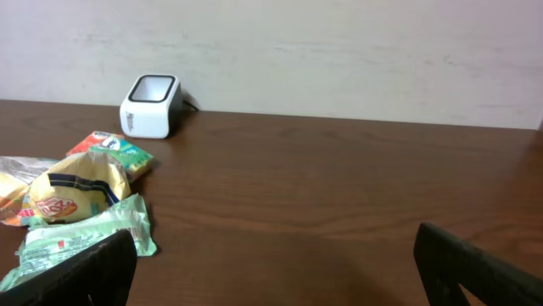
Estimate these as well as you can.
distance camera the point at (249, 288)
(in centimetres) Approximately 26 centimetres
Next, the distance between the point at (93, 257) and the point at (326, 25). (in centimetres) Approximately 53 centimetres
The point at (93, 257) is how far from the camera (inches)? Approximately 3 inches
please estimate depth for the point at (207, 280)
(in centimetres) Approximately 26 centimetres
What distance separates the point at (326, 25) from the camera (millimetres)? Approximately 509 millimetres
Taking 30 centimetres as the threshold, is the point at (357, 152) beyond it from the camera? Yes
